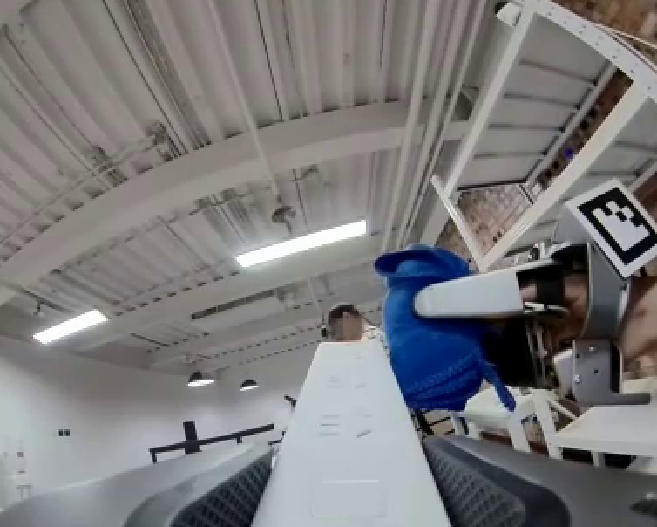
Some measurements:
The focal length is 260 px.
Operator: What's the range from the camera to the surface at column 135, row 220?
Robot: About 175 cm.
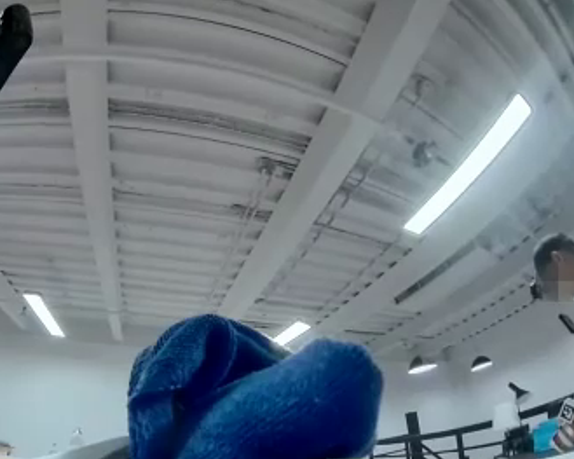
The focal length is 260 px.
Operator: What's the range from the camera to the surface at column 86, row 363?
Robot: About 250 cm.
